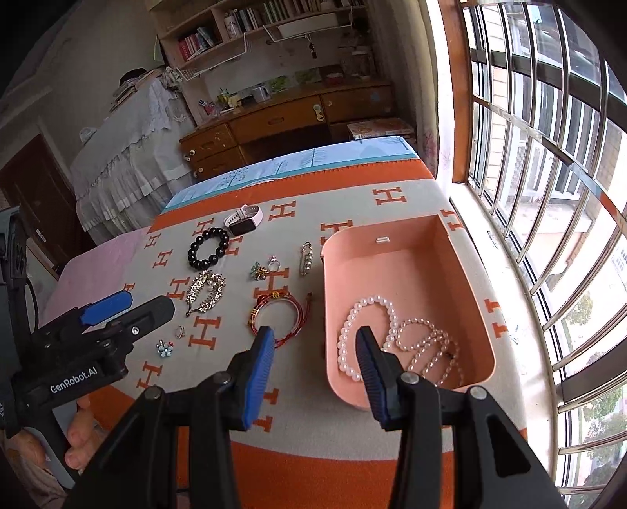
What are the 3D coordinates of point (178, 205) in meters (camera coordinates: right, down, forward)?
(-0.369, -0.175, 0.560)

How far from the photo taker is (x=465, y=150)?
743 millimetres

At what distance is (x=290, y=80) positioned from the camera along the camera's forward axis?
1.225 metres

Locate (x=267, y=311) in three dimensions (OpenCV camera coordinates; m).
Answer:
(-0.054, 0.048, 0.268)

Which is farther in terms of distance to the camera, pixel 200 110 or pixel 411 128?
pixel 200 110

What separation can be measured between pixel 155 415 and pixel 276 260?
26.9 centimetres

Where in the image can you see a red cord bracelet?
(278, 316)

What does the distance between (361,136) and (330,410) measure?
883mm

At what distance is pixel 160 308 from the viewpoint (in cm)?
13.7

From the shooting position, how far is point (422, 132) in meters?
0.631

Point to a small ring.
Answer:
[179, 331]

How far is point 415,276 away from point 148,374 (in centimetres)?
36.5

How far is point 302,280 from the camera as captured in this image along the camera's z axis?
0.934 ft

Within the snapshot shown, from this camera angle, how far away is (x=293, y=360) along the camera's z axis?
0.223 meters

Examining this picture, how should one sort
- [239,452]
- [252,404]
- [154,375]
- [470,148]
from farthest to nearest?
[470,148]
[154,375]
[239,452]
[252,404]

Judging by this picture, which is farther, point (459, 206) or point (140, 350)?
point (459, 206)

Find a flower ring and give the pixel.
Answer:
[262,269]

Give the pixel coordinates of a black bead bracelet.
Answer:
(207, 248)

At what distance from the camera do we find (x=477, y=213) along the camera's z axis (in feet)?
2.411

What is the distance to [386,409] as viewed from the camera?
64 millimetres

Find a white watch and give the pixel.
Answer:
(243, 219)

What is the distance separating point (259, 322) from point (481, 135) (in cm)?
98.0

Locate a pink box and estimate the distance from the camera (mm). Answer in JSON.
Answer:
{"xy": [466, 282], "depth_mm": 178}
